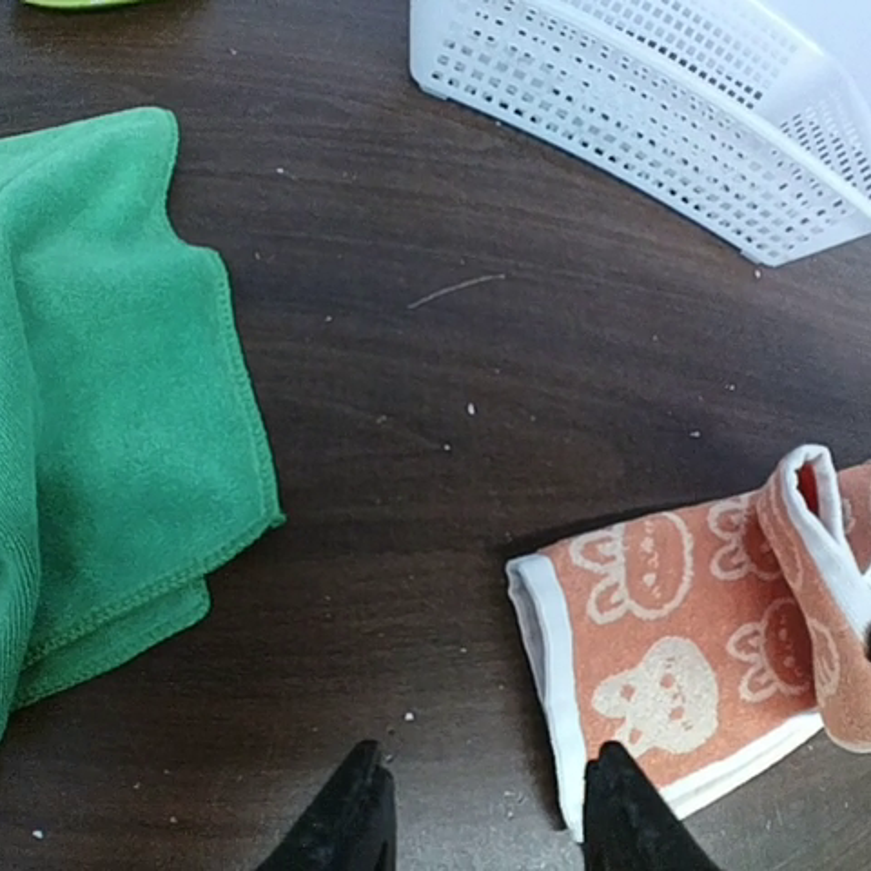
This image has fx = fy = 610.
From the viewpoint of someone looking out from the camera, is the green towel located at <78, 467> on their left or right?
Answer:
left
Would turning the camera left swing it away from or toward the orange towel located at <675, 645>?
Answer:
away from
